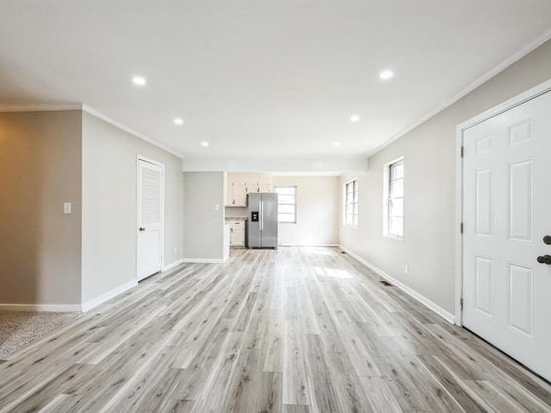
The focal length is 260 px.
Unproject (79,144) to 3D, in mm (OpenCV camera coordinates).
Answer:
(-2318, -726, 3067)

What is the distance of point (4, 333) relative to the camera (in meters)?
2.51

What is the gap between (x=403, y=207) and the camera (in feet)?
13.7

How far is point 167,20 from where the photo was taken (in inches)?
65.6

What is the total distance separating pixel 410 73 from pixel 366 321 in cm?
251

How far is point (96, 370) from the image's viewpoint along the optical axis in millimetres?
1959

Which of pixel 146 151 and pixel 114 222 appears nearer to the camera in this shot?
pixel 114 222

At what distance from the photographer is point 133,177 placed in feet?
13.5

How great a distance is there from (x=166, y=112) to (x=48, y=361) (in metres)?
2.74

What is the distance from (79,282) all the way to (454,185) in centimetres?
440

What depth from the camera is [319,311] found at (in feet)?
10.4

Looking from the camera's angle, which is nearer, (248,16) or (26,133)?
(248,16)

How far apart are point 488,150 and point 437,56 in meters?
1.00

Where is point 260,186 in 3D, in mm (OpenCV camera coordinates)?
(-496, -648, 8549)

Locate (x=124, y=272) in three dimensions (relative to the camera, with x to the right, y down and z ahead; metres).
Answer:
(-2.27, 1.00, 3.91)

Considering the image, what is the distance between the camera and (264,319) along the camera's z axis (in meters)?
2.94

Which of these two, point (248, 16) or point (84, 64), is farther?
point (84, 64)

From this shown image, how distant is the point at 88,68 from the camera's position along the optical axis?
2229mm

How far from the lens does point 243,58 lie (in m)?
2.08

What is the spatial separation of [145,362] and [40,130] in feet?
9.64

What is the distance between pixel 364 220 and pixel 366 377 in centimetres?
442

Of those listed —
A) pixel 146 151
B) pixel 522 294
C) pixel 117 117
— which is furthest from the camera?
pixel 146 151

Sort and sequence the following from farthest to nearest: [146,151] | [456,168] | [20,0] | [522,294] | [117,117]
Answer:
1. [146,151]
2. [117,117]
3. [456,168]
4. [522,294]
5. [20,0]
